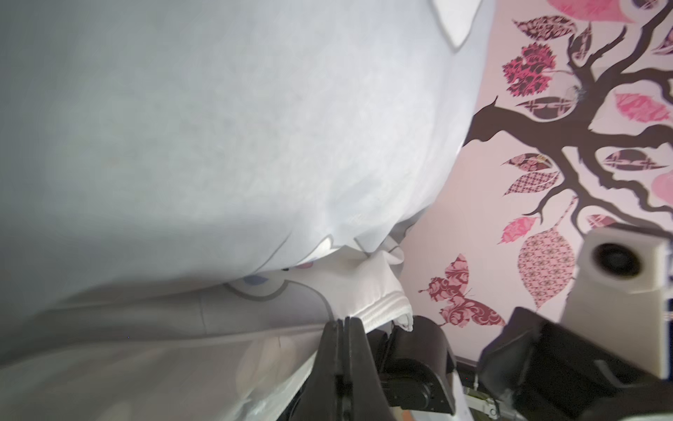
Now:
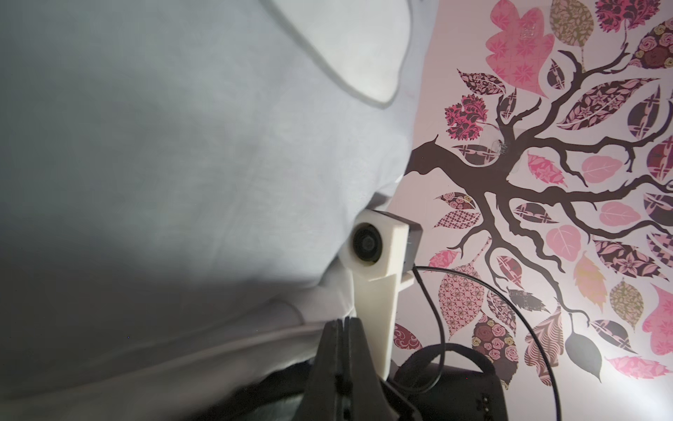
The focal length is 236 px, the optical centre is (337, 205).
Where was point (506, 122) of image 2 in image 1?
[581, 64]
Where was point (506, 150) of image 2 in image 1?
[585, 95]
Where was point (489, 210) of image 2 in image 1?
[571, 166]
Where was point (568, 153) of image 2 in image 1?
[670, 82]
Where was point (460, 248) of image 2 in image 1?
[538, 213]
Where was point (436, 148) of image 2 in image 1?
[497, 111]
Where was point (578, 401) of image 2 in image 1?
out of view
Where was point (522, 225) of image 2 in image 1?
[615, 177]
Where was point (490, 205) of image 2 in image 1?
[571, 160]
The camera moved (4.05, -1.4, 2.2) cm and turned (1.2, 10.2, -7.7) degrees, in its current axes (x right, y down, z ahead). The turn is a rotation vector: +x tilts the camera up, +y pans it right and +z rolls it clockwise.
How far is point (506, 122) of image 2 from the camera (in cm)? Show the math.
Same point in image 1: (581, 64)
Lens distortion: small, but non-square pixels can throw off triangulation
Estimated depth ≈ 44.7 cm
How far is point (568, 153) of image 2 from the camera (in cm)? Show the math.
Same point in image 1: (670, 82)
Lens distortion: small, but non-square pixels can throw off triangulation
Estimated depth ≈ 41.6 cm
